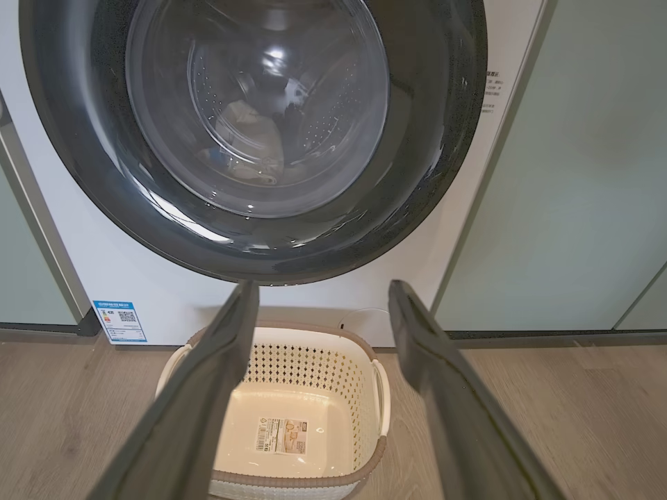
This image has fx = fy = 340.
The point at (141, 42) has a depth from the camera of 34 centimetres.
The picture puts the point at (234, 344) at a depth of 8 centimetres.
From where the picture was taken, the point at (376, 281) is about 56 centimetres away.
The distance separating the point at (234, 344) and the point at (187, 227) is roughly 41 centimetres.
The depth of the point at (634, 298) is 64 centimetres.
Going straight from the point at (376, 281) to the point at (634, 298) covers 51 centimetres.
